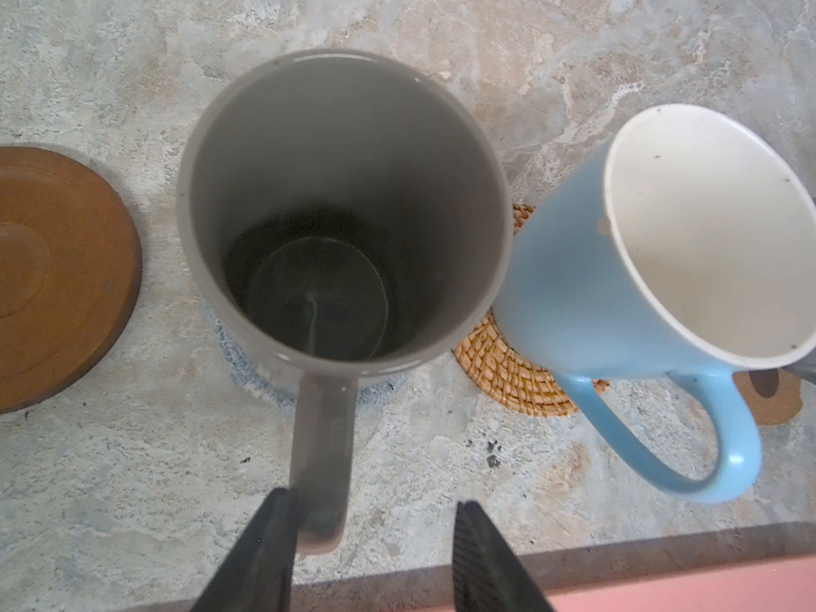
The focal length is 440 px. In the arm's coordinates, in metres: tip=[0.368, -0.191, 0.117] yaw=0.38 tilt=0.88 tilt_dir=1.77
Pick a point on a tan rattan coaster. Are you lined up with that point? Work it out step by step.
Tan rattan coaster: pixel (502, 372)
Going straight down, the gripper lands at: (323, 473)
Offset right in the picture ≈ 0.085 m
Offset up in the picture ≈ 0.041 m
Picture right, in the arm's axes = (cos(yaw), sin(yaw)) = (cos(0.38), sin(0.38)) = (0.929, 0.371)
Picture up, in the arm's axes = (-sin(yaw), cos(yaw)) = (-0.371, 0.929)
Move = offset right × picture right + offset up × picture up = 0.085 × (0.929, 0.371) + 0.041 × (-0.371, 0.929) = (0.064, 0.070) m
New position = tip + move = (0.368, -0.191) + (0.064, 0.070) = (0.432, -0.121) m
Length of the move = √(0.064² + 0.070²) = 0.095 m
Lined up (within 0.02 m)? 0.095 ≥ 0.02, so no
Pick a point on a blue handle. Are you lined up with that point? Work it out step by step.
Blue handle: pixel (735, 471)
Going straight down, the gripper lands at: (323, 473)
Offset right in the picture ≈ 0.108 m
Offset up in the picture ≈ 0.003 m
Picture right, in the arm's axes = (cos(yaw), sin(yaw)) = (cos(0.38), sin(0.38)) = (0.929, 0.371)
Picture up, in the arm's axes = (-sin(yaw), cos(yaw)) = (-0.371, 0.929)
Move = offset right × picture right + offset up × picture up = 0.108 × (0.929, 0.371) + 0.003 × (-0.371, 0.929) = (0.099, 0.043) m
New position = tip + move = (0.368, -0.191) + (0.099, 0.043) = (0.467, -0.148) m
Length of the move = √(0.099² + 0.043²) = 0.108 m
Lined up (within 0.02 m)? 0.108 ≥ 0.02, so no
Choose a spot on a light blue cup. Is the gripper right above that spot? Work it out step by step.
Light blue cup: pixel (727, 281)
Going straight down, the gripper lands at: (323, 473)
Offset right in the picture ≈ 0.139 m
Offset up in the picture ≈ 0.063 m
Picture right, in the arm's axes = (cos(yaw), sin(yaw)) = (cos(0.38), sin(0.38)) = (0.929, 0.371)
Picture up, in the arm's axes = (-sin(yaw), cos(yaw)) = (-0.371, 0.929)
Move = offset right × picture right + offset up × picture up = 0.139 × (0.929, 0.371) + 0.063 × (-0.371, 0.929) = (0.106, 0.110) m
New position = tip + move = (0.368, -0.191) + (0.106, 0.110) = (0.474, -0.081) m
Length of the move = √(0.106² + 0.110²) = 0.153 m
Lined up (within 0.02 m)? 0.153 ≥ 0.02, so no
